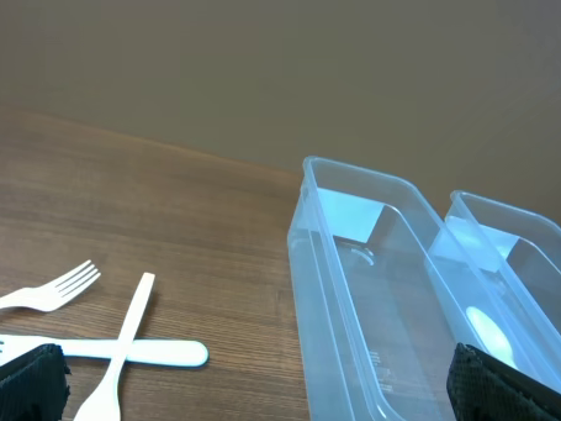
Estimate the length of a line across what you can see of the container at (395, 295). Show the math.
Real size ≈ 15.9 cm
Edge pixels: (296, 310), (489, 286)
Apparent size = sqrt((489 - 296)^2 + (310 - 286)^2) = 194 px
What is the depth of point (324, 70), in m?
0.55
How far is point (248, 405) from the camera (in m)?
0.28
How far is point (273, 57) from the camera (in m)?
0.53
